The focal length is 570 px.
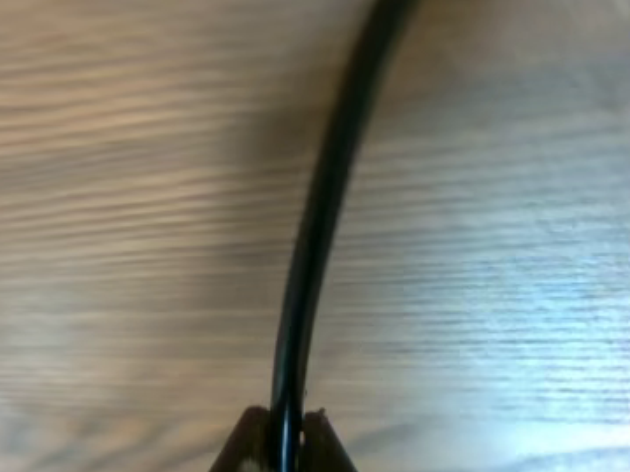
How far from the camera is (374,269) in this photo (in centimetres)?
13.8

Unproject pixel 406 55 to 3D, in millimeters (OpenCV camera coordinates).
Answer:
(18, -36, 113)

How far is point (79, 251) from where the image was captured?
0.159m

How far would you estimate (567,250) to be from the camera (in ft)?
0.405

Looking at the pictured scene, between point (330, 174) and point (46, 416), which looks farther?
point (46, 416)

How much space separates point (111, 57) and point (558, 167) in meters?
0.100

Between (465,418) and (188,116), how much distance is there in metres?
0.105

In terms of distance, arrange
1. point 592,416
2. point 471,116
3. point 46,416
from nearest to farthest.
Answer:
point 471,116, point 592,416, point 46,416

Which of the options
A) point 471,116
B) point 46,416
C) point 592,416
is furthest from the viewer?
point 46,416

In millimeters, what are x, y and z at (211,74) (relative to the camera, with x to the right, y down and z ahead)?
(-23, -36, 125)

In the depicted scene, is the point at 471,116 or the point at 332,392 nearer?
the point at 471,116

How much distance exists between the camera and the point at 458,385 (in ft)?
0.484

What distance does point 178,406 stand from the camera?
0.179 m

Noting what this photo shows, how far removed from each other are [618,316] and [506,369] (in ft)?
0.094

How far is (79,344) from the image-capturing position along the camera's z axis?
0.581ft

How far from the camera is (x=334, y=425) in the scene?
166 mm

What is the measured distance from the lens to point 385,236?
13.3cm

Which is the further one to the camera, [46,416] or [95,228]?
[46,416]

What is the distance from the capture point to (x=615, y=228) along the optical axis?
11.9 cm

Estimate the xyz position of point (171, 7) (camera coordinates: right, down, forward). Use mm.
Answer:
(-31, -49, 120)

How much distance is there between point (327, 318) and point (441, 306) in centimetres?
2.9

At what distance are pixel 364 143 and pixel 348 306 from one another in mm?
43
